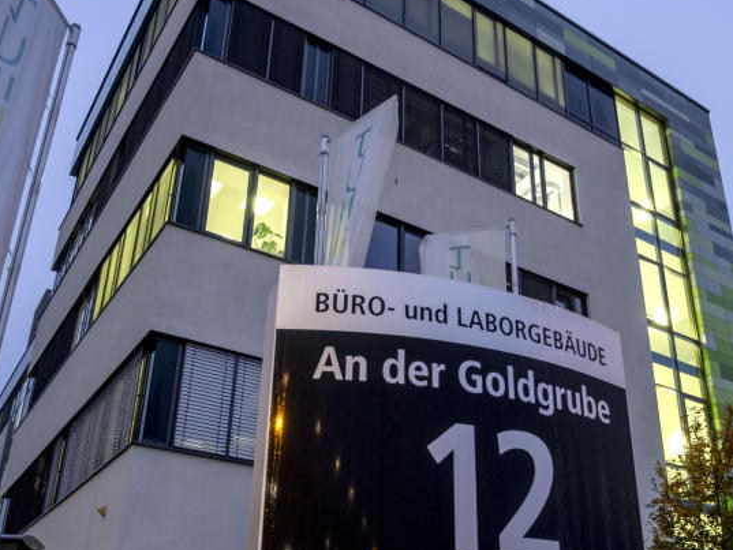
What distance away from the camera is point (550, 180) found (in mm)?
24156

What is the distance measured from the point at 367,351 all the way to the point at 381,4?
63.2 ft

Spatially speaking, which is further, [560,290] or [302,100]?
[560,290]

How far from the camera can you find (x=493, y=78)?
78.8 ft

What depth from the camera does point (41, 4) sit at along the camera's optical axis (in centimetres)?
1057

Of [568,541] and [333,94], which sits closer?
[568,541]

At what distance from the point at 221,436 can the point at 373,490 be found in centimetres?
1081

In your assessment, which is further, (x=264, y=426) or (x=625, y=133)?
(x=625, y=133)

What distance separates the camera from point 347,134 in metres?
9.97

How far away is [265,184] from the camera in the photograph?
17.6 m

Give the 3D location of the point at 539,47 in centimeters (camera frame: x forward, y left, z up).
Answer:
(2646, -582, 760)

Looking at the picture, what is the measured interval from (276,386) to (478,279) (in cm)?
652

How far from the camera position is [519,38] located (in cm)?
2597

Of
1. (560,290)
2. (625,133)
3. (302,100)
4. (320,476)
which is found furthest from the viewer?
(625,133)

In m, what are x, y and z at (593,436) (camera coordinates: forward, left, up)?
(5.34, -1.58, -1.12)

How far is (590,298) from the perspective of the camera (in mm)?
22640

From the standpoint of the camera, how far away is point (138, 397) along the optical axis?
14839 millimetres

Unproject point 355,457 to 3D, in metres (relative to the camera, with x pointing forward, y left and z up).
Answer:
(4.59, 0.06, -1.08)

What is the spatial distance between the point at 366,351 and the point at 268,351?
0.64 m

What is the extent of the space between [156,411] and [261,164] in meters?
5.96

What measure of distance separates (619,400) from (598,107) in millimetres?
23662

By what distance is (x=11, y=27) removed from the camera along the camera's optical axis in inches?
395

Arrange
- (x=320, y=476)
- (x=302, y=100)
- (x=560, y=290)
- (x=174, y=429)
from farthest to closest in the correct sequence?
(x=560, y=290)
(x=302, y=100)
(x=174, y=429)
(x=320, y=476)
